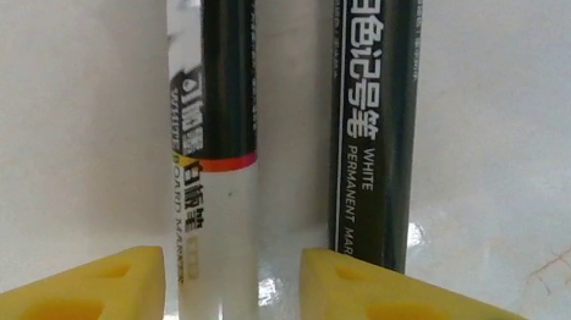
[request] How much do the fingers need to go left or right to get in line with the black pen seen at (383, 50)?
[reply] right: 24 mm
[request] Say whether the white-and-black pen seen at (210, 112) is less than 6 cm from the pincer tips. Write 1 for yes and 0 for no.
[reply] 1
